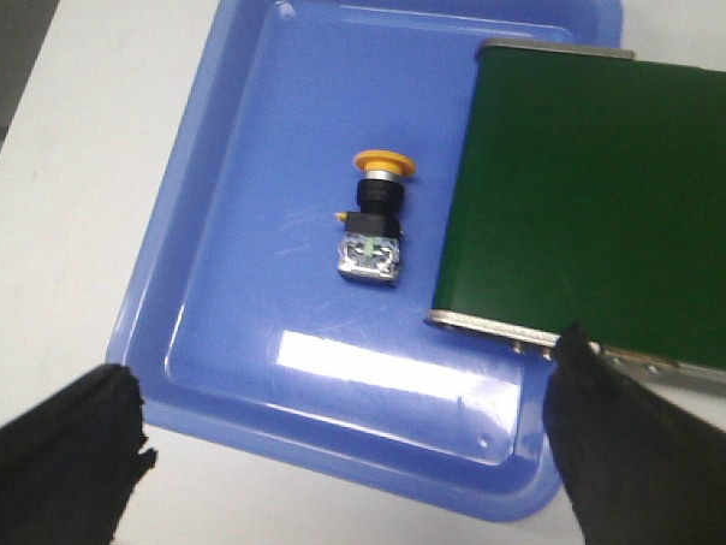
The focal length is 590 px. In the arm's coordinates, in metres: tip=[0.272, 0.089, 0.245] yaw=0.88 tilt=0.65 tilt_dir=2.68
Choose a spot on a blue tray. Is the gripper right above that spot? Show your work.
Blue tray: pixel (262, 354)
Where the gripper would land: (398, 431)
Gap right in the image ≈ -0.083 m
Gap up in the image ≈ 0.043 m
Image right, in the arm's axes = (cos(yaw), sin(yaw)) = (cos(0.88), sin(0.88)) = (0.637, 0.771)
Image up, in the arm's axes = (-sin(yaw), cos(yaw)) = (-0.771, 0.637)
Move = gap right × image right + gap up × image up = -0.083 × (0.637, 0.771) + 0.043 × (-0.771, 0.637) = (-0.086, -0.037) m
Goal = tip + move = (0.272, 0.089) + (-0.086, -0.037) = (0.186, 0.052) m
Length of the move = √((-0.086)² + (-0.037)²) = 0.094 m
Lined up (within 0.02 m)? 0.094 ≥ 0.02, so no
